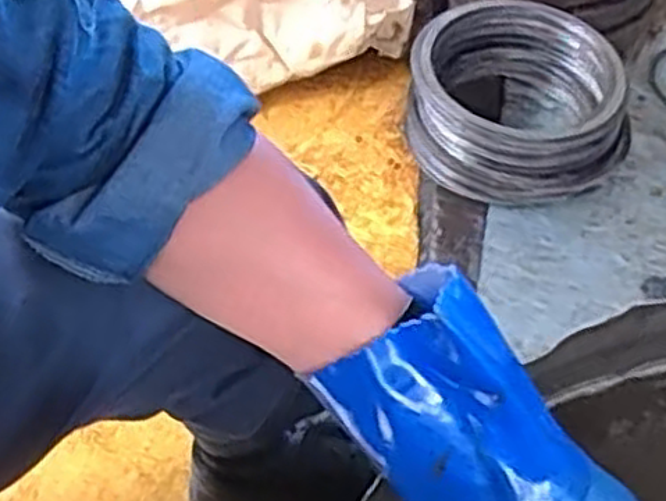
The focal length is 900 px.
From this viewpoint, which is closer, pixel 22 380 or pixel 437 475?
pixel 437 475

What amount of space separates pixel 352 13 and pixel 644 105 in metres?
0.362

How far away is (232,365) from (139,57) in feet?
0.658

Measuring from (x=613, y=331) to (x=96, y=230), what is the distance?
0.950ft

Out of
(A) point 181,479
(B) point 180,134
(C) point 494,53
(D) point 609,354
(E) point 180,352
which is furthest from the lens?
(C) point 494,53

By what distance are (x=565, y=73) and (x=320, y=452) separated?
1.848 ft

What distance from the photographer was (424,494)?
425mm

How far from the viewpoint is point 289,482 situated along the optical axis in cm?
75.5

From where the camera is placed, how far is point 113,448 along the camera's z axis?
886mm

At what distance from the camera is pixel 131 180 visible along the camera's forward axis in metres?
0.372

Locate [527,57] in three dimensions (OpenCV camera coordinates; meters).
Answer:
(0.226, -0.224, 1.084)

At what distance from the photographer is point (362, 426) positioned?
41.8 cm

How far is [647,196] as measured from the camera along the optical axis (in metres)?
1.017

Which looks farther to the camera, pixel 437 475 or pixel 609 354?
pixel 609 354

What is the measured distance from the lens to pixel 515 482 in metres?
0.387

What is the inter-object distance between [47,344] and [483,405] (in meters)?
0.228

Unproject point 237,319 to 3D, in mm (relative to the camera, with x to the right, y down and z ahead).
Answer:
(-45, 32, 419)

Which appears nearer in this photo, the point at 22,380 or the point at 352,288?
the point at 352,288

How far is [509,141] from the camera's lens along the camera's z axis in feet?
3.038

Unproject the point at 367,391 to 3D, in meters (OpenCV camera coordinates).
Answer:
(0.016, 0.065, 0.410)

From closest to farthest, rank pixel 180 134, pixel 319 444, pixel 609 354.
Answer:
pixel 180 134, pixel 609 354, pixel 319 444

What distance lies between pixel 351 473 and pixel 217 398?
0.268m

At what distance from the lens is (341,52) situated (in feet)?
3.635
